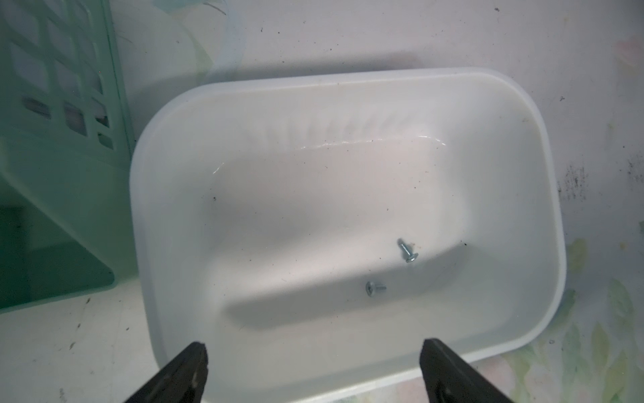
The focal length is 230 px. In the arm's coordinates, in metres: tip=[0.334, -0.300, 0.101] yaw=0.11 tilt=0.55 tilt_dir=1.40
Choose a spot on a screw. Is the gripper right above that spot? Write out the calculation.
Screw: pixel (412, 256)
Where the gripper would land: (297, 287)
Error right in the picture ≈ 0.099 m
Error up in the picture ≈ 0.021 m
Picture right, in the arm's axes = (cos(yaw), sin(yaw)) = (cos(0.11), sin(0.11)) = (0.994, 0.110)
Picture up, in the arm's axes = (-sin(yaw), cos(yaw)) = (-0.110, 0.994)
Move = error right × picture right + error up × picture up = 0.099 × (0.994, 0.110) + 0.021 × (-0.110, 0.994) = (0.096, 0.032) m
Goal = tip + move = (0.334, -0.300) + (0.096, 0.032) = (0.430, -0.268) m
Length of the move = √(0.096² + 0.032²) = 0.101 m
Lined up (within 0.02 m)? 0.101 ≥ 0.02, so no
